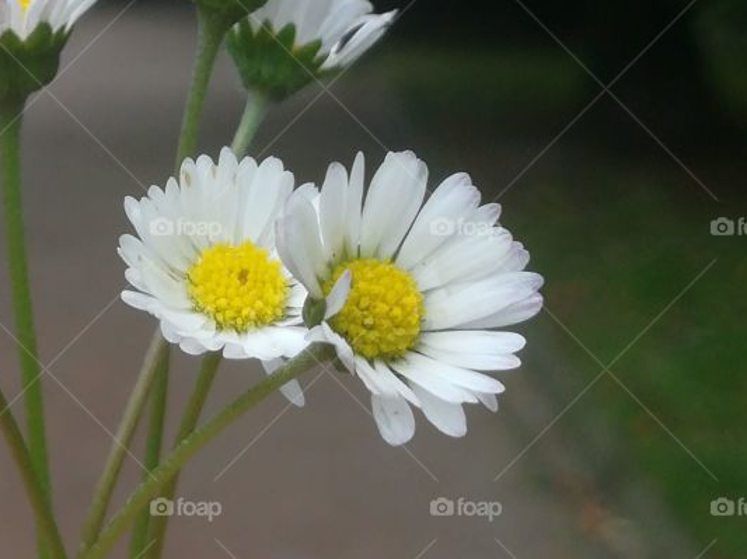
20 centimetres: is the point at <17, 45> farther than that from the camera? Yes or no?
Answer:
No.
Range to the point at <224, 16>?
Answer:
15.1 centimetres.
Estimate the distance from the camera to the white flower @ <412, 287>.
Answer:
14.2 centimetres.
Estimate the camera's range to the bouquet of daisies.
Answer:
14.2 centimetres.
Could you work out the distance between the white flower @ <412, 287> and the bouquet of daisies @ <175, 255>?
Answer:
1.7 centimetres.
